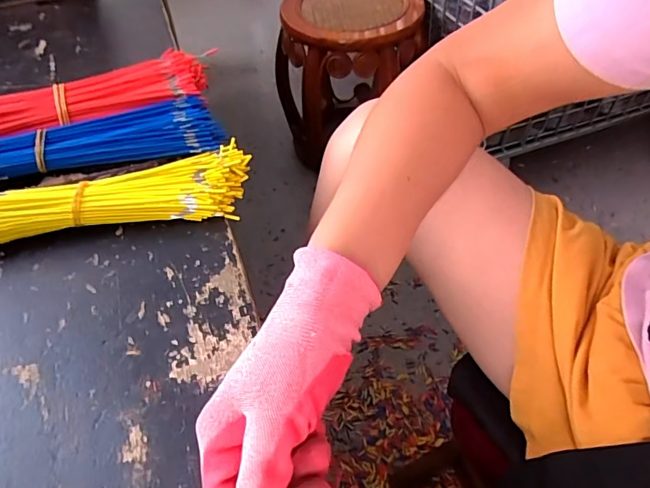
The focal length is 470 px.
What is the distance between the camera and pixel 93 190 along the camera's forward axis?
400 mm

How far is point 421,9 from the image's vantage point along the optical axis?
1.002 meters

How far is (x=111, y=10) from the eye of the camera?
66.6 centimetres

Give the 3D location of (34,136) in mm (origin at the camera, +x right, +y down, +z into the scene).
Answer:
(-278, -103, 445)

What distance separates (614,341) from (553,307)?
0.067 metres

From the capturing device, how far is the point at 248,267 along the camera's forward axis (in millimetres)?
1029

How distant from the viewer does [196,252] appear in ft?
1.262

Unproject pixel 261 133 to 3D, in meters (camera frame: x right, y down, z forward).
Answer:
(-0.177, -0.307, 1.307)

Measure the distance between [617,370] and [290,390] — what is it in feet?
0.833

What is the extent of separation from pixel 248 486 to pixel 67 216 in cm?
28.9

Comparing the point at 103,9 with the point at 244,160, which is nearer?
the point at 244,160

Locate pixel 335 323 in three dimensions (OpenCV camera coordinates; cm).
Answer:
(0.5, 4.1, 24.1)

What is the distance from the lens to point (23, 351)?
1.102 feet

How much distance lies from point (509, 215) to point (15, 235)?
0.445 metres

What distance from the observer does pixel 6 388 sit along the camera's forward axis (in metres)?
0.319

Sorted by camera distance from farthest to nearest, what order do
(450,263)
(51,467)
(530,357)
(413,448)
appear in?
(413,448), (450,263), (530,357), (51,467)

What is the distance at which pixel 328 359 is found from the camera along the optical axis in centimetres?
22.7

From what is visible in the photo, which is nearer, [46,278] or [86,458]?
[86,458]

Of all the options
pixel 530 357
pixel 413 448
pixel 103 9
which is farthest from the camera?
pixel 413 448

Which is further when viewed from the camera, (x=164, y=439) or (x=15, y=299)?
(x=15, y=299)

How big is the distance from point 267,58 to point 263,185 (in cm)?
62.2

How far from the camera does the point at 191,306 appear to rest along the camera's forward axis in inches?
13.85

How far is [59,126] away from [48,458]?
0.318 m
